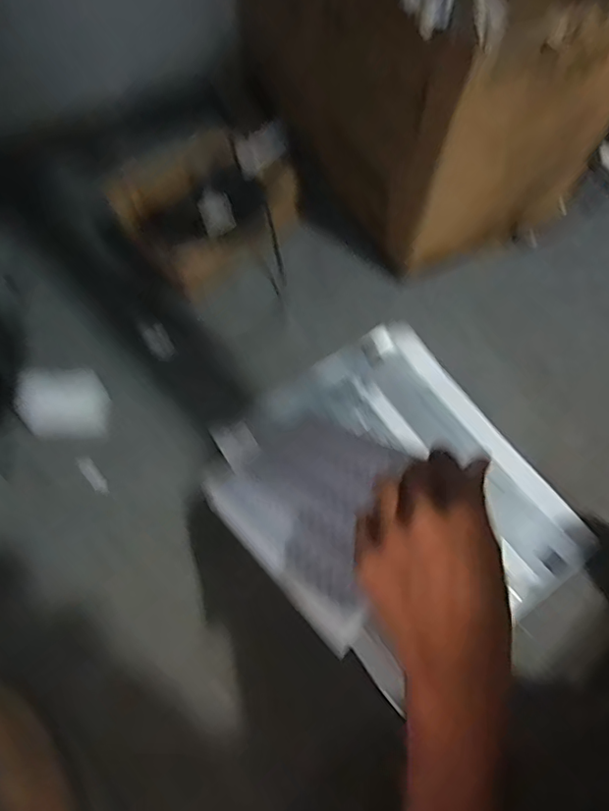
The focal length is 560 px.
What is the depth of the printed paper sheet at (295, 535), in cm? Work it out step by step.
Edge pixels: (208, 476), (351, 648)
True span ~ 17.3 cm
Span in pixels = sqrt((351 - 208)**2 + (648 - 476)**2) = 224 px
Distance = focal length * true span / span in pixels = 560 * 17.3 / 224 = 43.2 cm
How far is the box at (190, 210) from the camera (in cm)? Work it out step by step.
Edge pixels: (105, 196), (298, 196)
True span ~ 26.5 cm
Span in pixels = 298 - 105 = 193 px
Distance = focal length * true span / span in pixels = 560 * 26.5 / 193 = 76.9 cm
